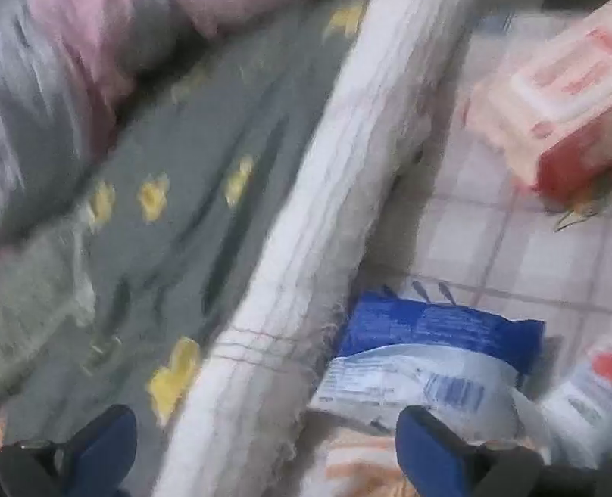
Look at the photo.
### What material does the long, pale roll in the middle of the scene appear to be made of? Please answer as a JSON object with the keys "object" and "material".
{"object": "long pale roll", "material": "woven fabric"}

### From this vantage point, how far off is the striped cloth at (370,472)?
305 mm

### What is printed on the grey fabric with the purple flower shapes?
The shapes on the grey fabric are yellow, not purple.

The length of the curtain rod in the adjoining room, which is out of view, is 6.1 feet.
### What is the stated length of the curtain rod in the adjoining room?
6.1 feet

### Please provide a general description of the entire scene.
A long, pale roll of fabric with thin lines runs through the middle of the scene, beside dark grey fabric bearing yellow shapes. On the other side, a blue and white packet, a pink and red package and other partly visible items lie on a pale surface with a grid pattern. Dark gripper fingers appear at the lower edge of the view.

